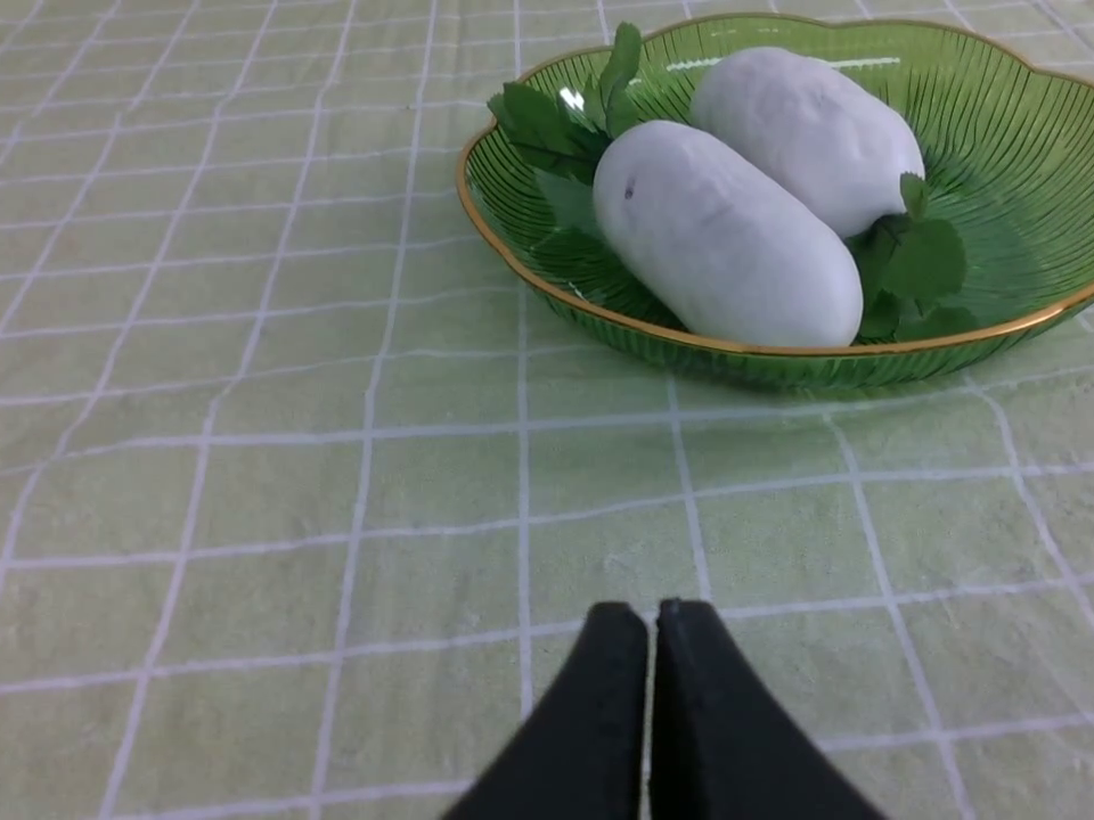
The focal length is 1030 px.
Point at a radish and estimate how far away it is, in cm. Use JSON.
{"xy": [728, 248], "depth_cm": 31.5}
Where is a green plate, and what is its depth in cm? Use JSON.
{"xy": [1037, 144], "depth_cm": 41.2}
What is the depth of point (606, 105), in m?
0.407
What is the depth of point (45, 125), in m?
0.494
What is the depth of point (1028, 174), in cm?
41.1
